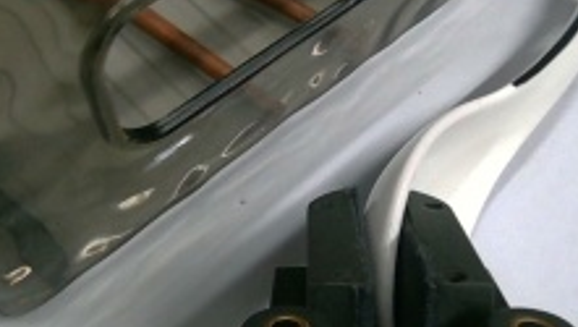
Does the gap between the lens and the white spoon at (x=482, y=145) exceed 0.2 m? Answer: no
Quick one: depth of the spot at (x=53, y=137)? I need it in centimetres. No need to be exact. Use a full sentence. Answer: The spot at (x=53, y=137) appears at a camera distance of 8 cm.
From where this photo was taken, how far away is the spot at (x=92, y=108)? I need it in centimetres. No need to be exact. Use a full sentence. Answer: Measured from the camera, the spot at (x=92, y=108) is 8 cm away.
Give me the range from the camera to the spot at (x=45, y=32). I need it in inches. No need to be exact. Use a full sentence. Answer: The estimated depth of the spot at (x=45, y=32) from the camera is 3 in.
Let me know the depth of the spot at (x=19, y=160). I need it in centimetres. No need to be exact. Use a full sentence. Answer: The distance between the lens and the spot at (x=19, y=160) is 8 cm.
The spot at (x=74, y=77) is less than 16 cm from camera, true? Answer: yes
